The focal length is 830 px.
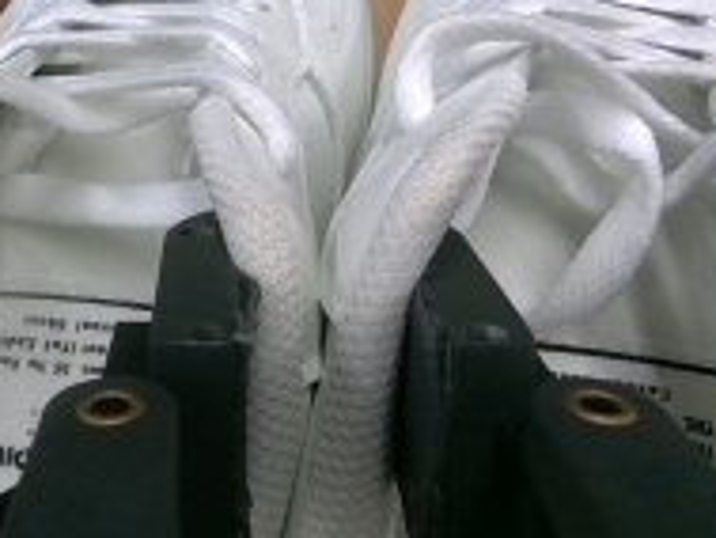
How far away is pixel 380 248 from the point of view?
0.092 m

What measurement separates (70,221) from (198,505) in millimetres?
62

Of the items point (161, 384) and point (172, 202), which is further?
point (172, 202)

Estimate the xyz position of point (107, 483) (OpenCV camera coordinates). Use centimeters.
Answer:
(-1.9, 1.6, 6.1)

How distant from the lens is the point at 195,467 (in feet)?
0.257

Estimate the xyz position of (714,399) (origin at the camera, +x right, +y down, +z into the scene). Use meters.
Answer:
(0.045, 0.017, 0.114)

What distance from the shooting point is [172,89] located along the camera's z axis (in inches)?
4.56

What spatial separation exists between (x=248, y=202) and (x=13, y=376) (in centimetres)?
5.1

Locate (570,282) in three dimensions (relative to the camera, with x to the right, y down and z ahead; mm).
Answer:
(28, 2, 117)

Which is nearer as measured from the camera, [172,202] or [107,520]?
[107,520]

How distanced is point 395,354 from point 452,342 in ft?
0.044

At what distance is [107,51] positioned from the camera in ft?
0.430

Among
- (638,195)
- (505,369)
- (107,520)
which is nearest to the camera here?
(107,520)

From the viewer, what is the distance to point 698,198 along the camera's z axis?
11.6 cm

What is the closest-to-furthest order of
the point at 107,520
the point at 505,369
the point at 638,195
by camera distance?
the point at 107,520 → the point at 505,369 → the point at 638,195

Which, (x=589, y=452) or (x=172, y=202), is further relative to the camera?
(x=172, y=202)

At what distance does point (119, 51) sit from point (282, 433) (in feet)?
0.249

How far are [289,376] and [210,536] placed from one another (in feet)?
0.062

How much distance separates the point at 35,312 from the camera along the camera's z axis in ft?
0.400

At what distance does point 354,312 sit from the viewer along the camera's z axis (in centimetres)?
9.0

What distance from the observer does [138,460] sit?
0.064m

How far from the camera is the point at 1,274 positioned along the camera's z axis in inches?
4.94

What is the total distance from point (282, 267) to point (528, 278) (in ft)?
0.159
